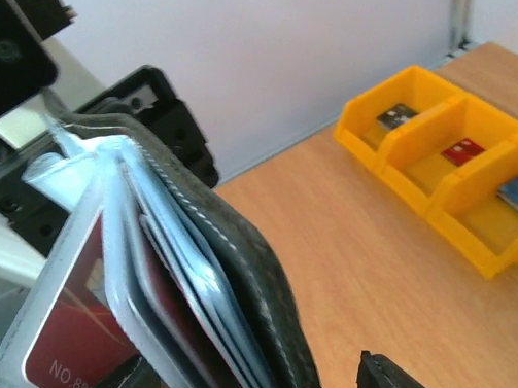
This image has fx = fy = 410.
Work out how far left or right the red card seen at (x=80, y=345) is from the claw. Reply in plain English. The arm's lateral step to align the jaws with the red card seen at (x=80, y=345) is 1.5 in to the left.
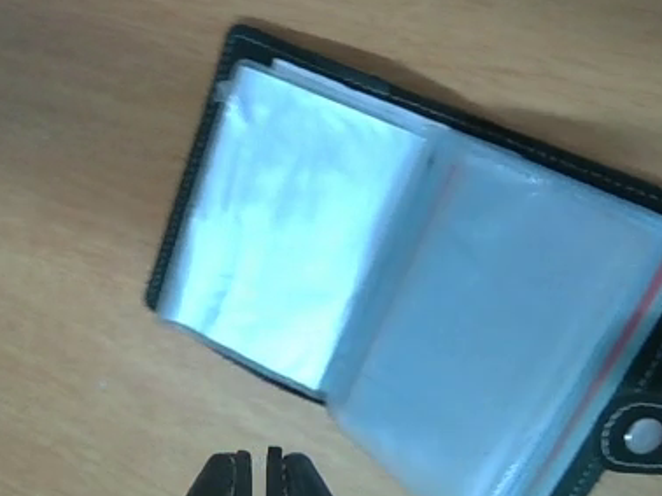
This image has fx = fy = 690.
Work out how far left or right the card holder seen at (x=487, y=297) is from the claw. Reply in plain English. The arm's lateral step to align the jaws with the card holder seen at (x=487, y=297) is 2.5 in to the right.
